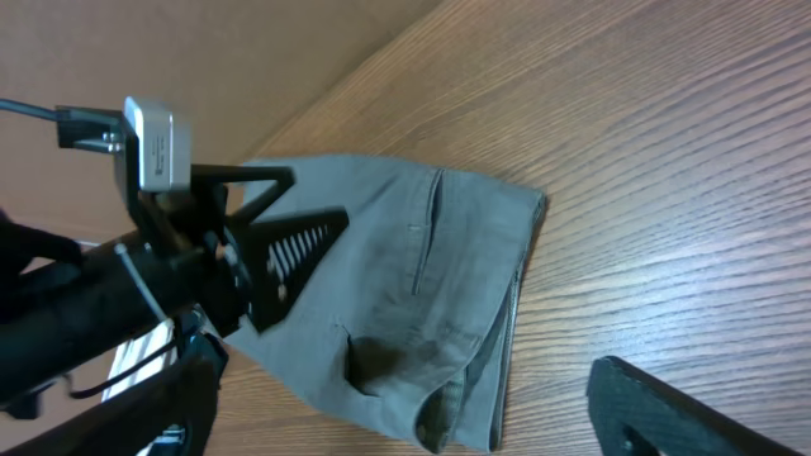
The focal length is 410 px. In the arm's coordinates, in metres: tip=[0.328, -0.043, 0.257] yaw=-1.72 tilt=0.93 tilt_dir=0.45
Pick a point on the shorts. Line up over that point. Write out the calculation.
Shorts: at (418, 279)
Spot straight below the gripper: (625, 359)
Offset right in the image ≈ -0.179 m
Offset up in the image ≈ 0.075 m
Image right, in the arm's axes = (cos(yaw), sin(yaw)) = (cos(-1.72), sin(-1.72)) = (-0.149, -0.989)
Image up, in the arm's axes = (-sin(yaw), cos(yaw)) = (0.989, -0.149)
Move = offset right × image right + offset up × image up = -0.179 × (-0.149, -0.989) + 0.075 × (0.989, -0.149) = (0.101, 0.166) m
New position = tip + move = (0.328, -0.043) + (0.101, 0.166) = (0.429, 0.123) m
Length of the move = √(0.101² + 0.166²) = 0.194 m
Lined up already (within 0.02 m)? 0.194 ≥ 0.02, so no
